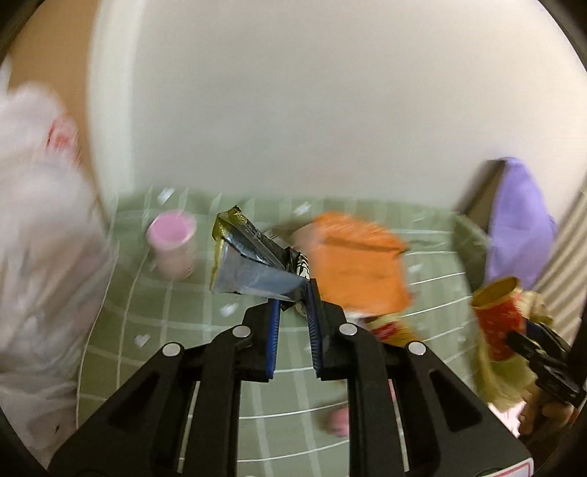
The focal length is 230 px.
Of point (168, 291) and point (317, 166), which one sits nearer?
point (168, 291)

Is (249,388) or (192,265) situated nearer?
(249,388)

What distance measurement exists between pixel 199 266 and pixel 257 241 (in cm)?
16.4

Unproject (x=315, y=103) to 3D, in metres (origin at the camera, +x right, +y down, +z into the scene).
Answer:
(0.027, -0.143, 0.215)

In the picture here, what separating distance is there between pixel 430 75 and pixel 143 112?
1.121 feet

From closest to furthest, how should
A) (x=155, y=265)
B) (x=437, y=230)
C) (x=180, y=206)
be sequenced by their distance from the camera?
1. (x=155, y=265)
2. (x=180, y=206)
3. (x=437, y=230)

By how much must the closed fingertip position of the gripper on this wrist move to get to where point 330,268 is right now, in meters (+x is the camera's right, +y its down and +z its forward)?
(0.038, -0.003, 0.080)

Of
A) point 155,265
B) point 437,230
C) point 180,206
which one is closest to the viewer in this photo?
point 155,265

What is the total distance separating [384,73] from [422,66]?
58mm

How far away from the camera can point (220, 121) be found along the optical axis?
0.212 m

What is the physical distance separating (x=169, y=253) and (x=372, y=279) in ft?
0.698

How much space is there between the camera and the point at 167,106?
0.606 feet

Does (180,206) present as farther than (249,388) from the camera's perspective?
Yes

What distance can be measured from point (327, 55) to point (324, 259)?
0.209m

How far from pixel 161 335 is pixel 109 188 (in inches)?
6.68

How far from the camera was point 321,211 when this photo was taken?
312 mm

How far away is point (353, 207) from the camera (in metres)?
0.316

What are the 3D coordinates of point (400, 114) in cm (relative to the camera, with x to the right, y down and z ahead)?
(13.9, -15.2, 23.0)

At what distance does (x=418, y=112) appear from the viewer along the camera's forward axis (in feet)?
0.749

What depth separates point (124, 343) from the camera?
0.164 meters

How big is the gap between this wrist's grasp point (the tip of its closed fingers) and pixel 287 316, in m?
0.139

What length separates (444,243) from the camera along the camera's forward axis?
36.9cm

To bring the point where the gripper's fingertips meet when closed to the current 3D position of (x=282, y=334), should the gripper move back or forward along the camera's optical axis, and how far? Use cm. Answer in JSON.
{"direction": "forward", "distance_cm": 10.6}

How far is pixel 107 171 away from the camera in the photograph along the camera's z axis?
0.568 feet

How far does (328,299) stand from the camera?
0.191 m

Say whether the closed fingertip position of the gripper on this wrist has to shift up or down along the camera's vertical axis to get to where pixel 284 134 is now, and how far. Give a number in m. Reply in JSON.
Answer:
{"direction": "up", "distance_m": 0.148}

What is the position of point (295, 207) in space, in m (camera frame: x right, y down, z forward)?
(0.006, -0.037, 0.301)
